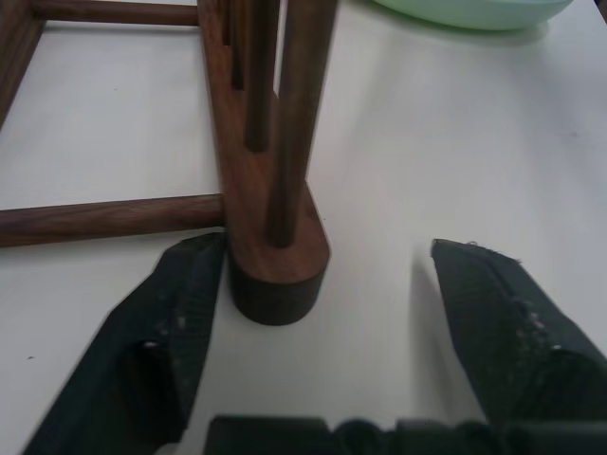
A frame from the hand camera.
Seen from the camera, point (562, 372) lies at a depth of 61 mm.
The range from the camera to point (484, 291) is 76 mm.
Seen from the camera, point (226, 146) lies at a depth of 112 mm.
